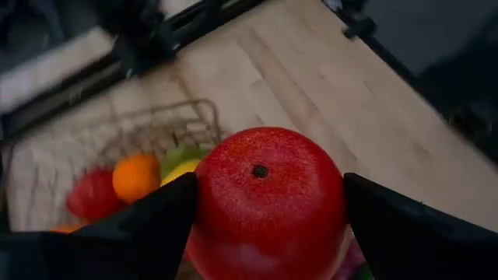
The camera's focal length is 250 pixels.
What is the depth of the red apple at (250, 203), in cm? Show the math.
True span: about 5.8 cm
Endpoints: (198, 203), (344, 203)
Apparent span = 344 - 198 = 146 px
Depth = focal length * true span / apparent span = 250 * 5.8 / 146 = 9.9 cm
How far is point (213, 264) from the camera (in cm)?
10.1
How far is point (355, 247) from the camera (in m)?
0.32
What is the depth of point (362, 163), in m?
0.39
